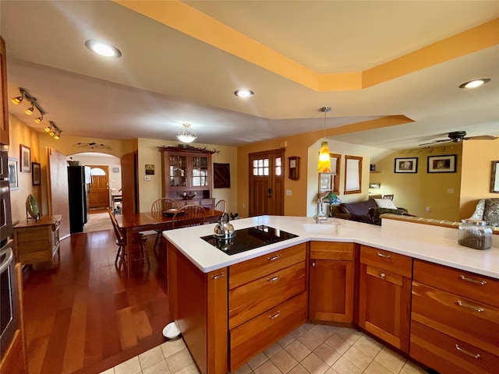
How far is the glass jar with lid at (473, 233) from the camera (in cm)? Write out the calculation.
Endpoints: (458, 234), (492, 234)
True span ≈ 25.2 cm
Span in the image = 492 − 458 = 34 px
Focal length ≈ 210 px
Distance = focal length × true span / span in the image = 210 × 25.2 / 34 = 155.6 cm
